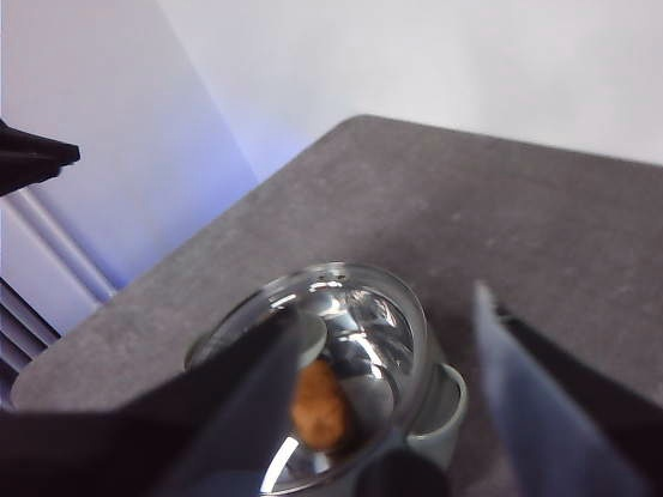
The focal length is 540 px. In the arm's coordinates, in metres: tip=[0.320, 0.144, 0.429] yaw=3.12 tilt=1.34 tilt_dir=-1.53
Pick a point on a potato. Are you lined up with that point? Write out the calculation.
Potato: at (318, 407)
Spot straight below the gripper: below the image
Error right in the image ≈ -0.134 m
Error up in the image ≈ 0.199 m
Image right, in the arm's axes = (cos(yaw), sin(yaw)) = (cos(3.12), sin(3.12)) = (-1.000, 0.022)
Image up, in the arm's axes = (-sin(yaw), cos(yaw)) = (-0.022, -1.000)
Move = error right × image right + error up × image up = -0.134 × (-1.000, 0.022) + 0.199 × (-0.022, -1.000) = (0.130, -0.202) m
Target = tip + move = (0.320, 0.144) + (0.130, -0.202) = (0.450, -0.058) m
Distance to move = √(0.130² + (-0.202)²) = 0.240 m
Lined up (within 0.02 m)? 0.240 ≥ 0.02, so no
